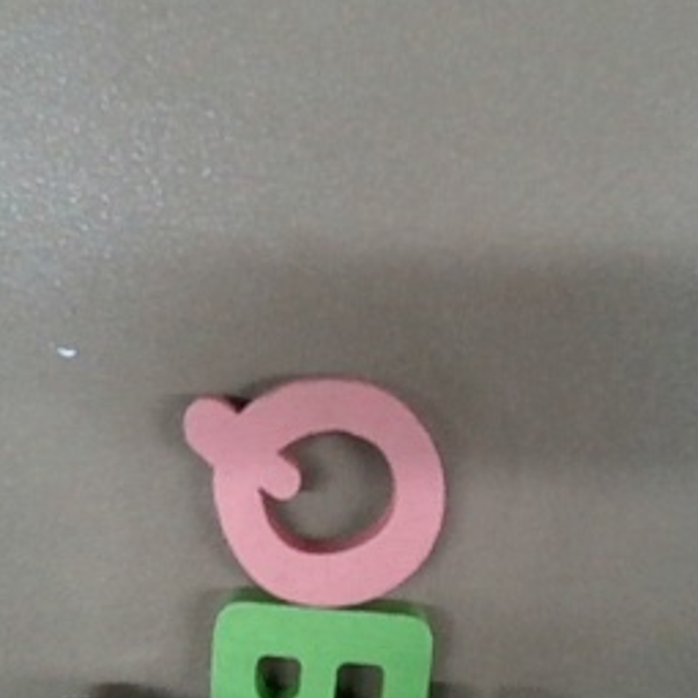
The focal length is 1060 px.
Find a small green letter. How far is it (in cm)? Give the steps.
Position in the image: (321, 680)
Endpoints: (212, 674), (428, 694)
Apparent size = sqrt((428 - 212)**2 + (694 - 674)**2) = 217 px
Real size ~ 3.1 cm
Distance from the camera = focal length * real size / apparent size = 1060 * 3.1 / 217 = 15.1 cm
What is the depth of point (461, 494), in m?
0.16
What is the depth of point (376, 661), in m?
0.15
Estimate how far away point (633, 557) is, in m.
0.16
